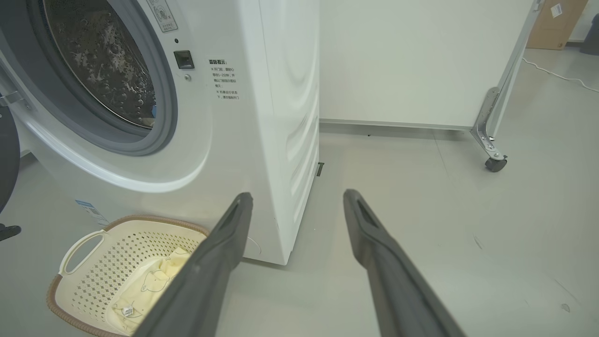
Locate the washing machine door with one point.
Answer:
[7, 159]

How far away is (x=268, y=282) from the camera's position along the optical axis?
0.537m

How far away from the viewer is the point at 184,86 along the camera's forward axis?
0.312 m

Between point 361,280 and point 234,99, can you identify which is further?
point 361,280

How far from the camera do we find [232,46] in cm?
24.5

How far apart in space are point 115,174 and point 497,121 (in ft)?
4.019

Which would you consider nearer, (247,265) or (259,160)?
(259,160)

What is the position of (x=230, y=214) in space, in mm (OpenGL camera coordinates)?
(-28, -19, -95)

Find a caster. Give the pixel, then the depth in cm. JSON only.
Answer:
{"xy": [493, 161], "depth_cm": 76.7}

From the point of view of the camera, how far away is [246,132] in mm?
312

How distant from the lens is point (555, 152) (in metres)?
0.843

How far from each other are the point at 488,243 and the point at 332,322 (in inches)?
17.42

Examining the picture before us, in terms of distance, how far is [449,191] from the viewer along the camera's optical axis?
0.730 meters

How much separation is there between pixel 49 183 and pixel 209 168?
3.249 ft

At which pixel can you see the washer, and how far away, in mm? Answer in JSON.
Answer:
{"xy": [262, 117], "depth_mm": 304}

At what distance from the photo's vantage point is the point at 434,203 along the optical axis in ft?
2.272

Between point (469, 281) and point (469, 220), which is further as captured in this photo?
point (469, 220)

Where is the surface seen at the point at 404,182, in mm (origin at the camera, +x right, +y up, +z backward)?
(346, -46, -770)

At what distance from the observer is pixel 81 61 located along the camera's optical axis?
44.4cm

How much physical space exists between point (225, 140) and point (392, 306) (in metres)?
0.306
